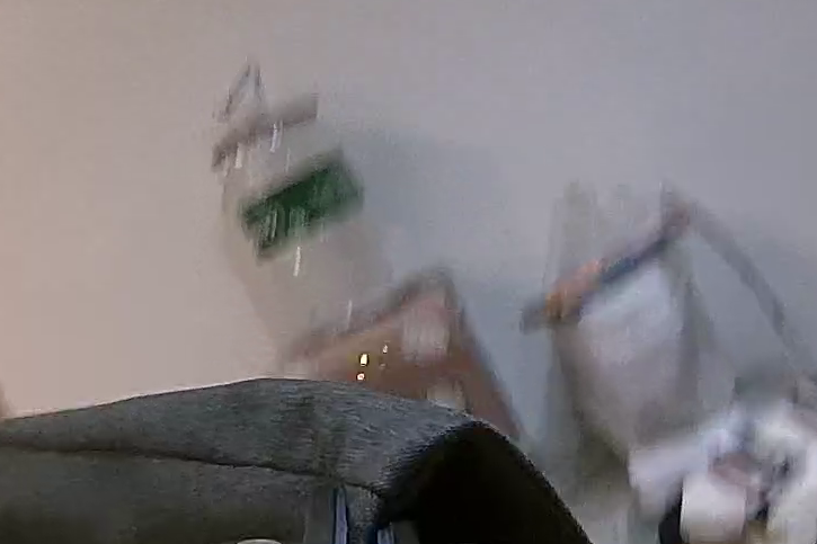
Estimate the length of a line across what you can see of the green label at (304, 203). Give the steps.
Actual size ≈ 16.6 cm
Opposite edges: (246, 235), (354, 177)
Apparent size = √((354 - 246)² + (235 - 177)²) = 123 px
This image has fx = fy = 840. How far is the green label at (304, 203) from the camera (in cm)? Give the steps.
Distance = focal length × actual size / apparent size = 840 × 16.6 / 123 = 113.4 cm
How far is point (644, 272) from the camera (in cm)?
88.5
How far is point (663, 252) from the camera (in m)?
0.905
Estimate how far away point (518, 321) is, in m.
1.272
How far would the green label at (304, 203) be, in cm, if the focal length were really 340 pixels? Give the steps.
Distance = focal length × actual size / apparent size = 340 × 16.6 / 123 = 45.9 cm
